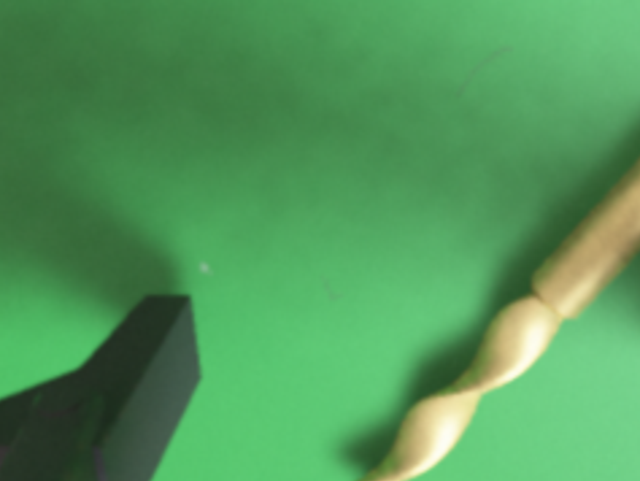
The spot at pixel (425, 47) lies at roughly one hundred three millimetres from the camera.
The image puts the spot at pixel (241, 271) at a depth of one hundred twenty-three millimetres.
As the crow flies, the spot at pixel (220, 433) to the spot at pixel (322, 179) is forty-eight millimetres.
The range from the camera to the spot at pixel (322, 179) is one hundred fourteen millimetres.
The scene depth at the spot at pixel (1, 66) is one hundred fifteen millimetres.
The estimated depth of the spot at pixel (12, 139) from the camera is one hundred nineteen millimetres.
